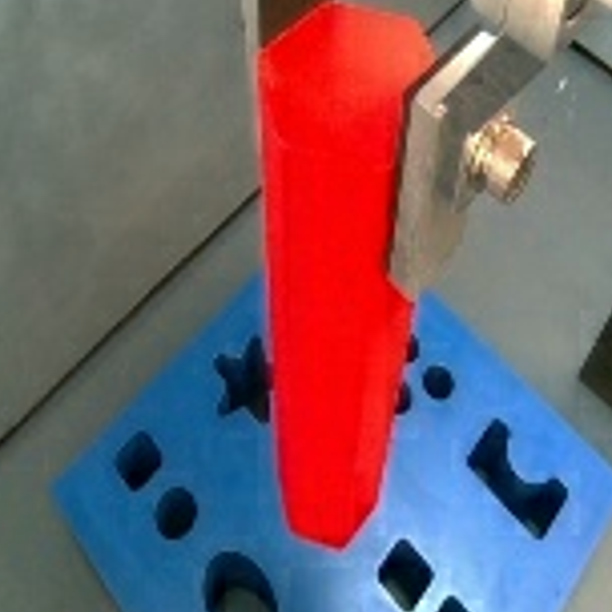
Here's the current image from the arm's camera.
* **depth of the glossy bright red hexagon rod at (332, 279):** 15 centimeters
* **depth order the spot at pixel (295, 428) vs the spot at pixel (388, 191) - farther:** the spot at pixel (295, 428)
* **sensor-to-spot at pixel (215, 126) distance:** 48 centimeters
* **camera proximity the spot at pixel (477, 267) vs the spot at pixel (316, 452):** the spot at pixel (316, 452)
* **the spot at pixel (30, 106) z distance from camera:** 40 centimeters
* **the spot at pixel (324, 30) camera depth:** 15 centimeters
